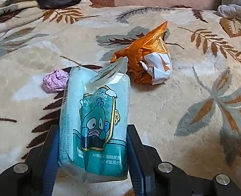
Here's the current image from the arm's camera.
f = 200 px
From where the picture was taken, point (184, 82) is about 26 centimetres away.
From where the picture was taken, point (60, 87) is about 22 centimetres away.
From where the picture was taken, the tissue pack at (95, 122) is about 11 centimetres away.
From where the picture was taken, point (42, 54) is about 26 centimetres away.
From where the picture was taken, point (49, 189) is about 8 centimetres away.
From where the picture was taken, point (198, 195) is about 7 centimetres away.
